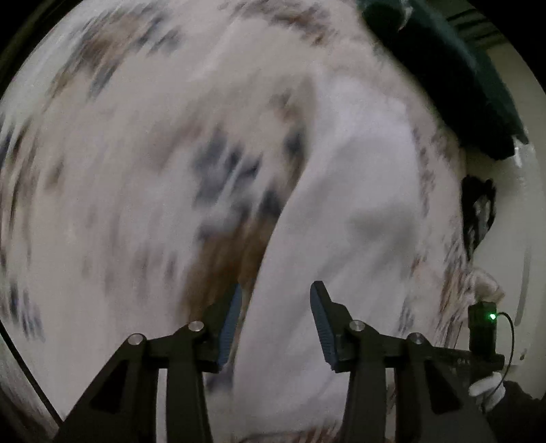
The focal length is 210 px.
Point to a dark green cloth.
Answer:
(453, 77)

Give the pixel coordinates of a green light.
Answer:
(492,316)

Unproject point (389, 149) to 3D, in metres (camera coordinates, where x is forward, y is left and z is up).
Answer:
(0.312, -0.201, 0.143)

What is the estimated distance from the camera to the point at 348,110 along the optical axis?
0.874 ft

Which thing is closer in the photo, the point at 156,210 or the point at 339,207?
the point at 156,210

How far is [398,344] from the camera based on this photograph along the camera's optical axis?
0.065 metres

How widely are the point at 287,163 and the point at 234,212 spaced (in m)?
0.080

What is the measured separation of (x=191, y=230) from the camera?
0.177 m

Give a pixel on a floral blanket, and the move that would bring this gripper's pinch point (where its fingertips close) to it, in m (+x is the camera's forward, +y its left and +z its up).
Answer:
(119, 171), offset (0.019, 0.147, 0.090)

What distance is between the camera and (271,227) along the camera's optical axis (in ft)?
0.698

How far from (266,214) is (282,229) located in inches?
0.87

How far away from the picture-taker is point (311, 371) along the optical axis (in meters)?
0.229

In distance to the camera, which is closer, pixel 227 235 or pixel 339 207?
pixel 227 235

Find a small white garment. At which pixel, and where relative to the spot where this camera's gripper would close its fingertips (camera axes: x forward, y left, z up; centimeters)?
[343, 217], offset (12.0, -8.4, 5.0)

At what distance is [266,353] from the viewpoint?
20.5cm

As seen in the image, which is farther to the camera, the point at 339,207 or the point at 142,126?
the point at 339,207

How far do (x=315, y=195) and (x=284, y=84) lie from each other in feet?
0.507

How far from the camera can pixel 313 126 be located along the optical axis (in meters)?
0.235

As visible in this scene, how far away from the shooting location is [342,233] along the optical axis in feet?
0.816

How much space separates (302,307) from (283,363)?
0.076m

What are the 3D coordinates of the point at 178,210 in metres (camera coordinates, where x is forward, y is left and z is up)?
(0.174, 0.089, 0.018)
